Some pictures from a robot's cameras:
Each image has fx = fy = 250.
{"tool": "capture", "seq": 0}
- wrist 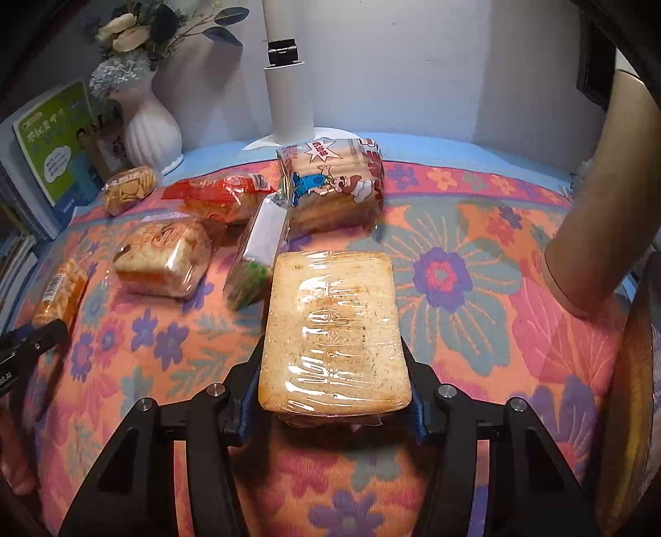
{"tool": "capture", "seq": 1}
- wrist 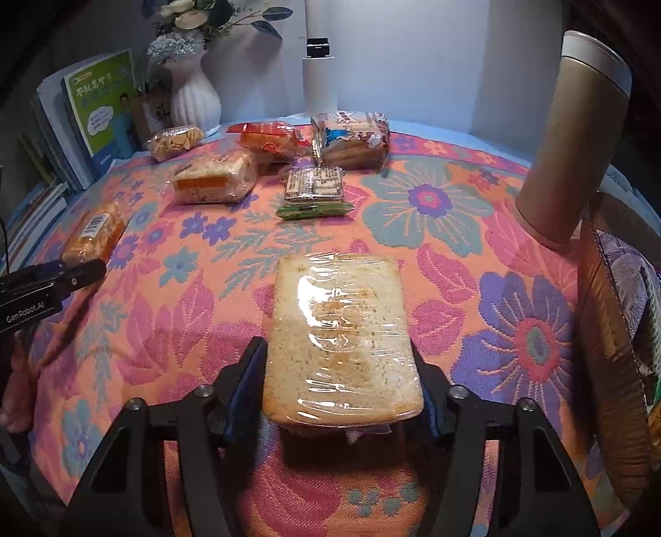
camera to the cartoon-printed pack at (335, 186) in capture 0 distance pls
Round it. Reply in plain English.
In camera coordinates, the cartoon-printed pack at (335, 186) in capture 0 has a depth of 16 cm.
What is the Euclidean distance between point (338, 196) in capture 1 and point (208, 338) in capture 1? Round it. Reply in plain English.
distance from point (338, 196) in capture 1 to point (208, 338) in capture 1 is roughly 13 cm
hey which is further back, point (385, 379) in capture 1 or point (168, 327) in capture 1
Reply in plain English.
For point (385, 379) in capture 1 versus point (168, 327) in capture 1, the deeper object is point (168, 327) in capture 1.
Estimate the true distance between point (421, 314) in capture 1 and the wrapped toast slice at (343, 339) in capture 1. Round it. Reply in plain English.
The wrapped toast slice at (343, 339) in capture 1 lies at a distance from point (421, 314) in capture 1 of about 6 cm.
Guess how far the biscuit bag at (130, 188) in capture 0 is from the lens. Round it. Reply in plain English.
The biscuit bag at (130, 188) in capture 0 lies at roughly 22 cm from the camera.
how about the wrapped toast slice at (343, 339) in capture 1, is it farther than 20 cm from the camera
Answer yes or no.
no
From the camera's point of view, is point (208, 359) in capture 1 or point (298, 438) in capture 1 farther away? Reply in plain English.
Comparing how far point (298, 438) in capture 1 and point (208, 359) in capture 1 are from the camera, the farther is point (208, 359) in capture 1.
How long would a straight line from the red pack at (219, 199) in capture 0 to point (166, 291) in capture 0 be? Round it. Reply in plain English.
The actual distance between the red pack at (219, 199) in capture 0 and point (166, 291) in capture 0 is close to 7 cm.
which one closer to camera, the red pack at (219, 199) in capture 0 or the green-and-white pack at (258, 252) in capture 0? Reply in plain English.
Of the red pack at (219, 199) in capture 0 and the green-and-white pack at (258, 252) in capture 0, nearest the camera position is the green-and-white pack.
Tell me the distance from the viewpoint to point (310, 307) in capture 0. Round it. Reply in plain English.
The depth of point (310, 307) in capture 0 is 10 cm.
